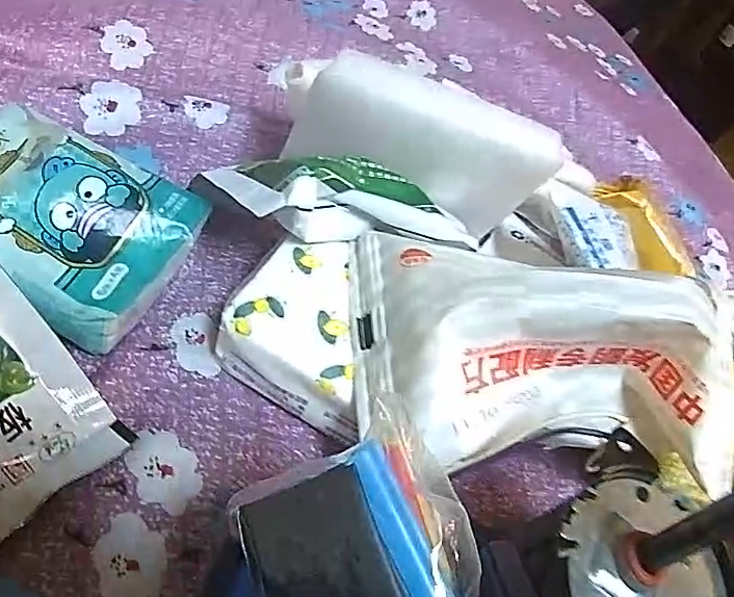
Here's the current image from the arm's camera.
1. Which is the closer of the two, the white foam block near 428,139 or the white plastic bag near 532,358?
white plastic bag
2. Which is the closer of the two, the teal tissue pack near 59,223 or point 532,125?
teal tissue pack near 59,223
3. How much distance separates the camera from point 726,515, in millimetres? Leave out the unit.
100
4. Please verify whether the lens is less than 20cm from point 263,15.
No
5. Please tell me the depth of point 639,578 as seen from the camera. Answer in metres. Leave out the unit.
0.114
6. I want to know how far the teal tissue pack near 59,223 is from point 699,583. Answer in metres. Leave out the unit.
0.184
